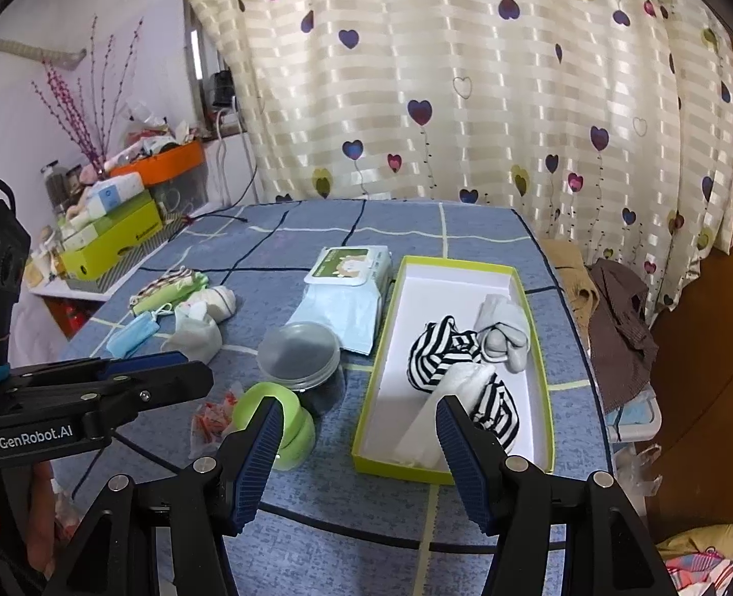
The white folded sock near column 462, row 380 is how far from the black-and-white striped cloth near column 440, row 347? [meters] Around 0.053 m, point to point.
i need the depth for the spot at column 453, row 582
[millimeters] I'd say 139 mm.
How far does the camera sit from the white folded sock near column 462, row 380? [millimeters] That's 235 mm.
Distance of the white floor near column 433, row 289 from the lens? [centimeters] I'd say 40.2 cm.
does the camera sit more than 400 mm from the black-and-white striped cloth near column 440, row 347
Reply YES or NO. NO.
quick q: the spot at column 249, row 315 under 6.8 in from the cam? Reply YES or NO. NO.
